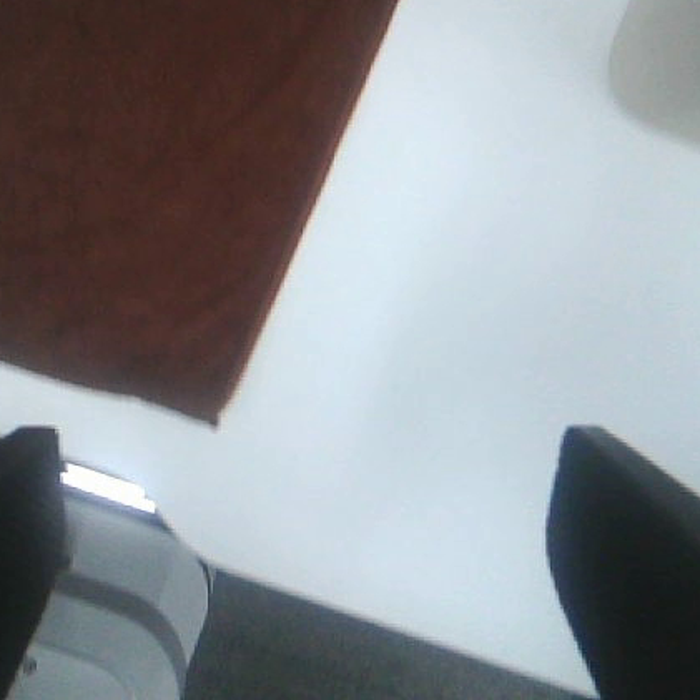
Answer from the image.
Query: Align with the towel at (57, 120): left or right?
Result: Left
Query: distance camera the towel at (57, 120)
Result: 387 mm
